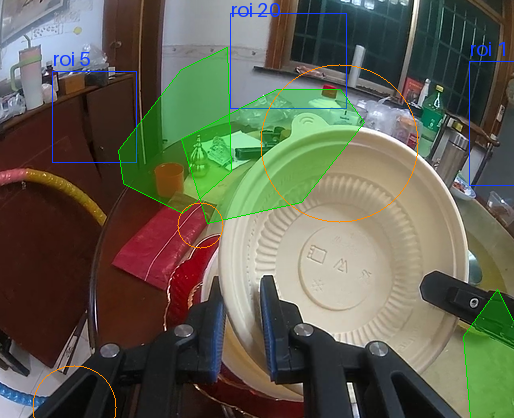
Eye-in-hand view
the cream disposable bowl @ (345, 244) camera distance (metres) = 0.150
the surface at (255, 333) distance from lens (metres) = 0.091
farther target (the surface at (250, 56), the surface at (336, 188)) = surface at (250, 56)
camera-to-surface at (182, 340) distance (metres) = 0.069
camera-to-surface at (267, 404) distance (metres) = 0.125
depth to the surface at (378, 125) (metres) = 0.527
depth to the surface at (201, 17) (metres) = 1.278
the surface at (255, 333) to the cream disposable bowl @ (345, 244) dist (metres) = 0.087
